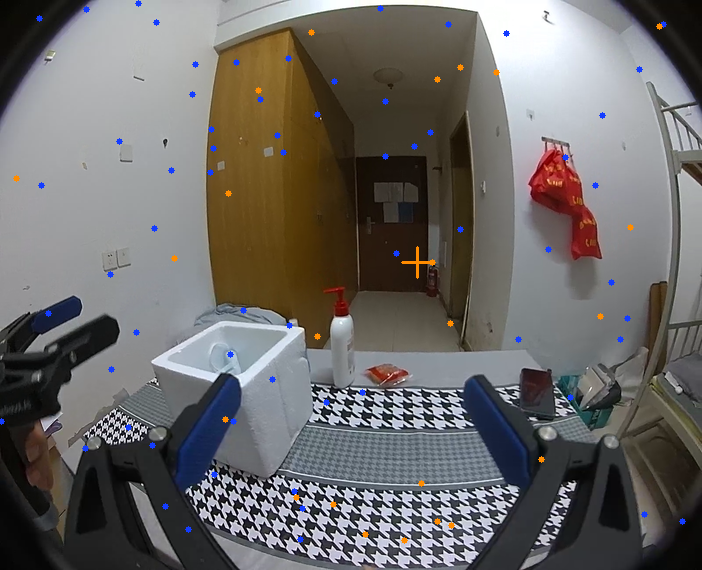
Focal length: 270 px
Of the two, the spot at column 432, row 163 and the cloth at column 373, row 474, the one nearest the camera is the cloth at column 373, row 474.
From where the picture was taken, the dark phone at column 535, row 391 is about 0.4 metres away.
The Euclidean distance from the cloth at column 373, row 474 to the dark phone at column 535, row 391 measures 0.4 metres.
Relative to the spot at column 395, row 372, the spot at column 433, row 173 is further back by 3.0 metres.
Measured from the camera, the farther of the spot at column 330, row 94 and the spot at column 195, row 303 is the spot at column 330, row 94.
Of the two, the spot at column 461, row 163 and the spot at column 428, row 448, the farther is the spot at column 461, row 163.
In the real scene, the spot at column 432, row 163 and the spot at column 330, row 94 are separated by 1.9 metres, point to point.
